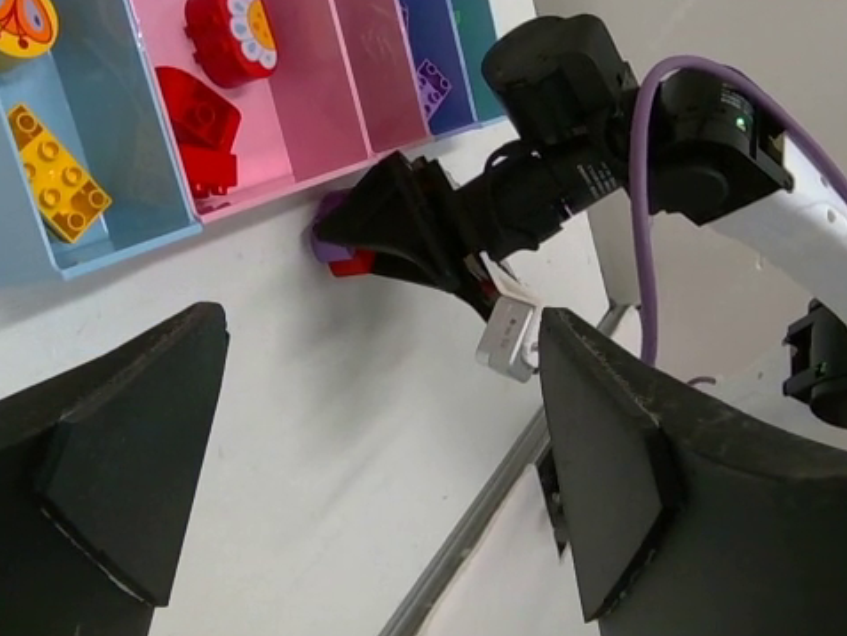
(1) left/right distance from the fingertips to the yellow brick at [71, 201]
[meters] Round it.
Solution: left: 0.16
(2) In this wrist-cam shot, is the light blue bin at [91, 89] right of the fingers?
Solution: No.
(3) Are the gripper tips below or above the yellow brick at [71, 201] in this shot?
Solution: Below.
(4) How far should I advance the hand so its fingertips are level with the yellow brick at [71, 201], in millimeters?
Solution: 150
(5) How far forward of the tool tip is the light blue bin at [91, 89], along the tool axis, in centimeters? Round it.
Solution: 20
